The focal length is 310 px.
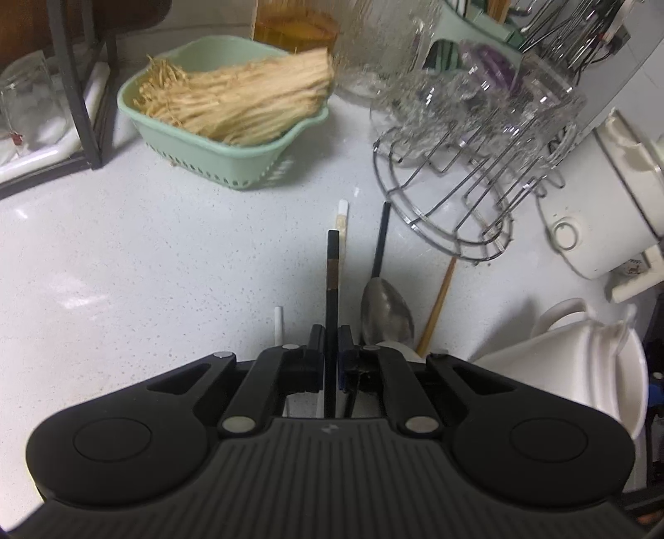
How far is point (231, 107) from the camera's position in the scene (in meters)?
0.182

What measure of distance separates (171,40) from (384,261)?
339 mm

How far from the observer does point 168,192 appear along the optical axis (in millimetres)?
207

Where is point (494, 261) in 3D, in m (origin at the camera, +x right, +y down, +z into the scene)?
(0.157, 0.000, 0.275)

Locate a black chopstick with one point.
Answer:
(332, 265)

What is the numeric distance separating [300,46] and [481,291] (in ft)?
0.882

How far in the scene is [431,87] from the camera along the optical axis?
8.20 inches

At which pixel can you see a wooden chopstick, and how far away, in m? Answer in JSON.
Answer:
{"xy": [440, 299], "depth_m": 0.231}

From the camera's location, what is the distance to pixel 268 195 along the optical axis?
9.07 inches

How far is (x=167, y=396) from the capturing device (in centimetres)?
6.6

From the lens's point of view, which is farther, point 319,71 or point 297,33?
point 297,33

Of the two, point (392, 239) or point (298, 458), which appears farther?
point (392, 239)

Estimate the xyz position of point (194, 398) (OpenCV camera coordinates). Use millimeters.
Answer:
(-34, 34, 67)

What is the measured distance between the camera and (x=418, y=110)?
0.720 ft

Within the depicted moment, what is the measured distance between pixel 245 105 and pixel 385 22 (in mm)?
170

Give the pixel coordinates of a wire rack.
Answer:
(457, 199)

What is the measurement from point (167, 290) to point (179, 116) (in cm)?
11.9

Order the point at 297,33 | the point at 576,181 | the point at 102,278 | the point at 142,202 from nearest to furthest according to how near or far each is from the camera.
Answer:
the point at 102,278 < the point at 142,202 < the point at 297,33 < the point at 576,181

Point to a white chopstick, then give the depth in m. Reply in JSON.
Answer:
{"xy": [341, 216], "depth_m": 0.239}

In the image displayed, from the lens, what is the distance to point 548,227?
1.095ft

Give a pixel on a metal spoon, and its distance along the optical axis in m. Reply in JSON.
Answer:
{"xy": [384, 309], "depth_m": 0.184}

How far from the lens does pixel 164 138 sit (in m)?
0.171
